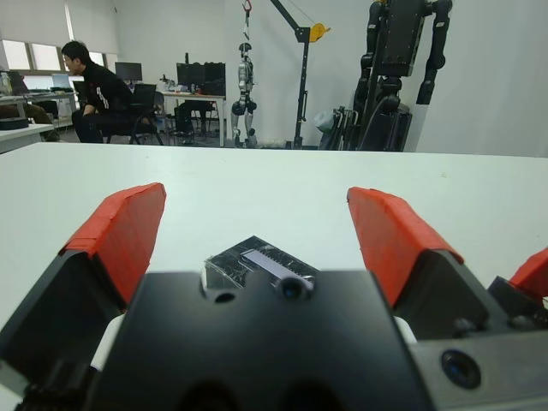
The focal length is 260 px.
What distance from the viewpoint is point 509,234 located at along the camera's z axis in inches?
12.04

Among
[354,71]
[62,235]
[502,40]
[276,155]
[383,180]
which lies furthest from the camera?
[354,71]

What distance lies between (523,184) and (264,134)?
2.875 m

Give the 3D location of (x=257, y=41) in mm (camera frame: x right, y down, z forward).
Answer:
(-4, -1840, 2718)

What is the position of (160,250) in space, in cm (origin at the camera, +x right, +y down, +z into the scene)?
(-10.4, 3.7, 27.5)

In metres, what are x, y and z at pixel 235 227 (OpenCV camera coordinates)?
(-0.028, 0.015, 0.322)

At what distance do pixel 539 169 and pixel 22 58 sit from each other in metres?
4.786

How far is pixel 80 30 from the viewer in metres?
3.606

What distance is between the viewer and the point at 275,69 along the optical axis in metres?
2.819

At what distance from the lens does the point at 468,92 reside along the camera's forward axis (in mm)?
2147

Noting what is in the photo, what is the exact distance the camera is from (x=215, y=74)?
3.429 metres

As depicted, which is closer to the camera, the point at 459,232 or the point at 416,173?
the point at 459,232

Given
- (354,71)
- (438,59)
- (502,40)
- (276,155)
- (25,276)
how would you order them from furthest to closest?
1. (354,71)
2. (502,40)
3. (438,59)
4. (276,155)
5. (25,276)

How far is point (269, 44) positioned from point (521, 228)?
3.019 m

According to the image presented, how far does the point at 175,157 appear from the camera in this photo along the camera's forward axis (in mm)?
653

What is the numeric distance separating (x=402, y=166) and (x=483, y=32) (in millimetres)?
2412

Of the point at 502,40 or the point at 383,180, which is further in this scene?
the point at 502,40

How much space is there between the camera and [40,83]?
124.33 inches

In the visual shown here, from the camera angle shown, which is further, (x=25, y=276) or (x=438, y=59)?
(x=438, y=59)

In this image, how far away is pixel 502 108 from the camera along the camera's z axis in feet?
6.888

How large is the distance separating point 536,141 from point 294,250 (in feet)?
10.028

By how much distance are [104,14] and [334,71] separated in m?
3.516

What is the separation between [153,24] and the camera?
3552 mm
